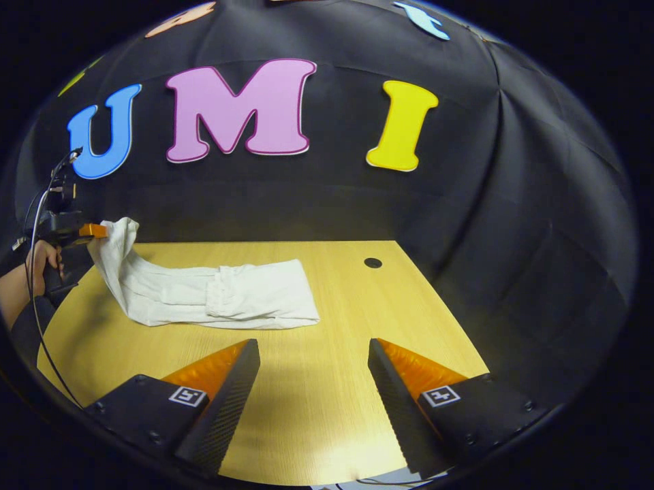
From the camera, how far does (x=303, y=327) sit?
0.426m

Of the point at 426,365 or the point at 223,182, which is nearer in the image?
the point at 426,365

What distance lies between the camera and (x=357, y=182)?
0.609 metres

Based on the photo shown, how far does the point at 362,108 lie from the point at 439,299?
609 mm

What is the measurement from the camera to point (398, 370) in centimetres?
9.8

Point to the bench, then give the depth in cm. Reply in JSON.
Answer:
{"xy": [313, 402], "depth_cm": 26.9}

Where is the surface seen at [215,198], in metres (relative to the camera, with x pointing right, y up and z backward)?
(-0.315, 0.153, -0.550)

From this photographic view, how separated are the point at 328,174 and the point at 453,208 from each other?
1.582 ft

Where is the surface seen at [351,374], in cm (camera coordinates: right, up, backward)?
(4.8, -26.6, -32.9)

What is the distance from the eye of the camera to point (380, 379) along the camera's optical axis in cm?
10.6

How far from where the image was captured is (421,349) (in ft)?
1.259

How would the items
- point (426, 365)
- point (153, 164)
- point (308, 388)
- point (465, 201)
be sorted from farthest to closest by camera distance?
1. point (465, 201)
2. point (153, 164)
3. point (308, 388)
4. point (426, 365)

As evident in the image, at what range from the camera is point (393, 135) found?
0.510m

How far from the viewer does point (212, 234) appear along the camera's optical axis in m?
0.640

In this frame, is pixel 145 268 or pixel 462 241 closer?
pixel 145 268

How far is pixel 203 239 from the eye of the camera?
0.646 m

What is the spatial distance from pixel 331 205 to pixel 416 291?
0.382 meters

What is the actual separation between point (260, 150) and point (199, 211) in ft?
0.928
